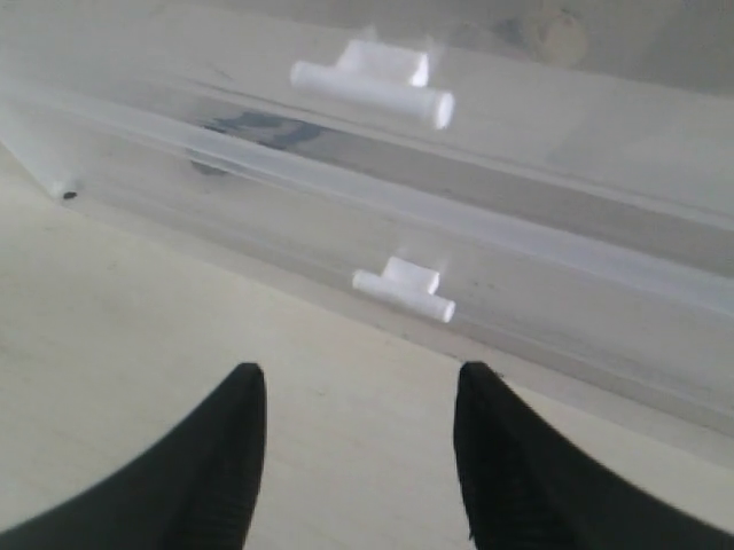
> Which side of the fingers is the small white tab handle at [406, 285] on, and how far over in millimeters? Just the number. Positive means right.
+13
> tcp to the small white tab handle at [406, 285] along the approach axis, how far
Answer in millimeters. Just the number.
43
> vertical offset, wrist-cam image, gripper line to the small white tab handle at [406, 285]
Answer in millimeters. Just the number. Count up as positive.
+7
